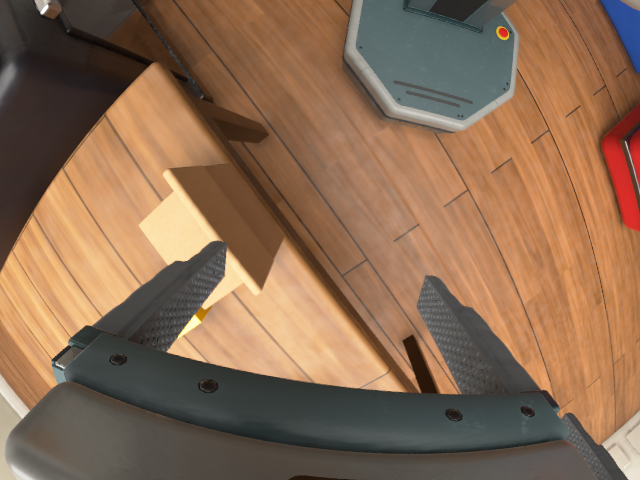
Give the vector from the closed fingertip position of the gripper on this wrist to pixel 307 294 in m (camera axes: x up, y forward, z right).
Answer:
(-0.051, 0.233, -0.020)

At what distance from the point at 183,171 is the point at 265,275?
110mm

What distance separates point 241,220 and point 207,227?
7.2 cm

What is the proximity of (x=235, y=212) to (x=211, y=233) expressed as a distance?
0.071 metres

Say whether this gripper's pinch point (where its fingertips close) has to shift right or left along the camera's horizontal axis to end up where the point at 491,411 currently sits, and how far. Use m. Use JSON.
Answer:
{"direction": "right", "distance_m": 0.041}

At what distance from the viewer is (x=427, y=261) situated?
1.242m

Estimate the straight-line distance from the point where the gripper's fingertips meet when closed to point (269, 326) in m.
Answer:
0.278

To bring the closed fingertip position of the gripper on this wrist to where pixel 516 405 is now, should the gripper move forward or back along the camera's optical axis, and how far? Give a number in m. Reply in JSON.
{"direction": "back", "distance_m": 0.137}

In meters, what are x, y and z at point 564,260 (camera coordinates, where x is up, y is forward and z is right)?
(-0.096, 1.229, 1.144)

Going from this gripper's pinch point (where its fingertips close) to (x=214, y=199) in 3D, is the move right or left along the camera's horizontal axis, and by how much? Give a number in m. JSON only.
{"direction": "left", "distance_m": 0.094}

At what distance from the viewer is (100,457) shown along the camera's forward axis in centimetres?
3.8

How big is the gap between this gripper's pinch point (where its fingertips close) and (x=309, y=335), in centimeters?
27.6

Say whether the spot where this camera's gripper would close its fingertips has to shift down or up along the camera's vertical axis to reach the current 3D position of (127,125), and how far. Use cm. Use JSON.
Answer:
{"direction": "up", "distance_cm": 18.3}

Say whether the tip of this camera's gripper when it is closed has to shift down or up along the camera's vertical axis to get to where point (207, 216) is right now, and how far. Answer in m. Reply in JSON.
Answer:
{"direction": "up", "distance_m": 0.041}

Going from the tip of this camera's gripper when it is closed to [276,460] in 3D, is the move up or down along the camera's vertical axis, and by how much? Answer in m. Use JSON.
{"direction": "down", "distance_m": 0.016}

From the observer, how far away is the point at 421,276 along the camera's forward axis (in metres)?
1.259

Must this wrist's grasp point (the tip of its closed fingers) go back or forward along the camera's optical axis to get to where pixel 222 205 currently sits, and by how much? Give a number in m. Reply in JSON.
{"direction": "forward", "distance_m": 0.074}

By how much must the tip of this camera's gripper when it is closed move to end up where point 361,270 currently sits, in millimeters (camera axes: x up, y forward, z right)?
(-95, 1050, 158)

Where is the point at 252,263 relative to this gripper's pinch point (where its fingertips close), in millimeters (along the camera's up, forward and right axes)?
(4, 56, -58)

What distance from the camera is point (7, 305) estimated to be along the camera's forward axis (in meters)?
0.474
